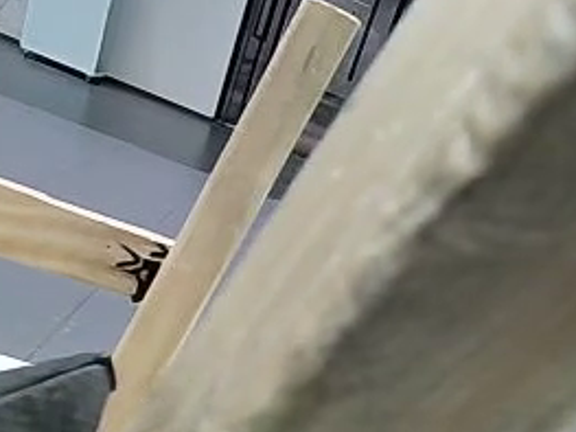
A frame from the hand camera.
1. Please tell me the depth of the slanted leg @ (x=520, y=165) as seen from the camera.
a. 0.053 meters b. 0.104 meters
a.
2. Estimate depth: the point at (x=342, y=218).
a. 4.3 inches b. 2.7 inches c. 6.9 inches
b.
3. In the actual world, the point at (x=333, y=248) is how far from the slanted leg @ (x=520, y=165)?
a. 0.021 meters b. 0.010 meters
a.
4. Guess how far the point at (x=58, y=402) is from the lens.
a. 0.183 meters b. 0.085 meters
b.
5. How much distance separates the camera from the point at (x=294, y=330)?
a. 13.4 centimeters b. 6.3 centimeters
b.
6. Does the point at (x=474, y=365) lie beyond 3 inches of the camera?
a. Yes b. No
b.
